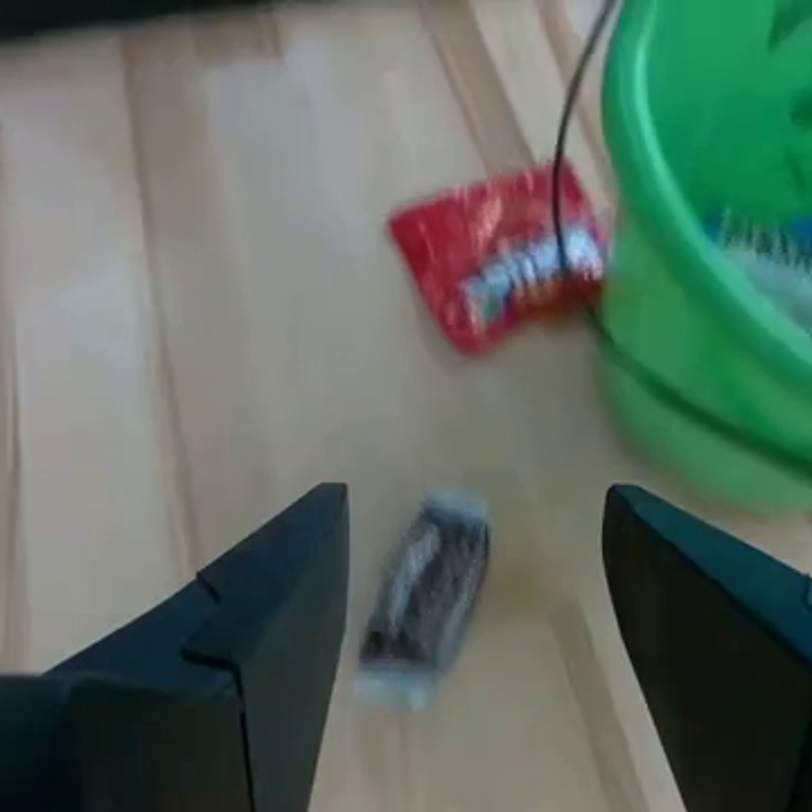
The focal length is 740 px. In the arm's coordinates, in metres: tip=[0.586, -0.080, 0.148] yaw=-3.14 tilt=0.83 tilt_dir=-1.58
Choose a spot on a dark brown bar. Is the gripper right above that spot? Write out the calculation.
Dark brown bar: at (422, 580)
Where the gripper would land: (456, 655)
Gap right in the image ≈ -0.011 m
Gap up in the image ≈ 0.021 m
Image right, in the arm's axes = (cos(yaw), sin(yaw)) = (cos(-3.14), sin(-3.14)) = (-1.000, -0.002)
Image up, in the arm's axes = (-sin(yaw), cos(yaw)) = (0.002, -1.000)
Move = gap right × image right + gap up × image up = -0.011 × (-1.000, -0.002) + 0.021 × (0.002, -1.000) = (0.011, -0.021) m
Goal = tip + move = (0.586, -0.080) + (0.011, -0.021) = (0.597, -0.101) m
Distance to move = √(0.011² + (-0.021)²) = 0.024 m
Lined up (within 0.02 m)? 0.024 ≥ 0.02, so no
